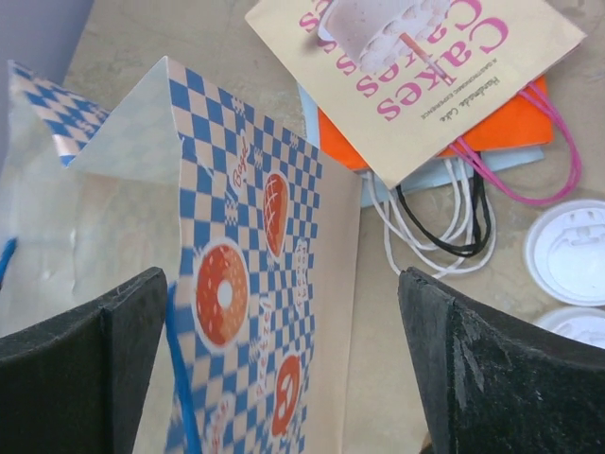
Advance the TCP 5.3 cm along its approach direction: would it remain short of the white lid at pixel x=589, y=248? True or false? True.
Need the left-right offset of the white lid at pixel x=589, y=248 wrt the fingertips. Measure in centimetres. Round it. 25 to the right
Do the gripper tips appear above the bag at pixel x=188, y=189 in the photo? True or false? False.
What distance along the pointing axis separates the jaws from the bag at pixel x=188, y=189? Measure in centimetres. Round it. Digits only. 4
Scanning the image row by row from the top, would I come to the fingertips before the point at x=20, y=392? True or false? True.
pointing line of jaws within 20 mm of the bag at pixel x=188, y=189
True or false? False.
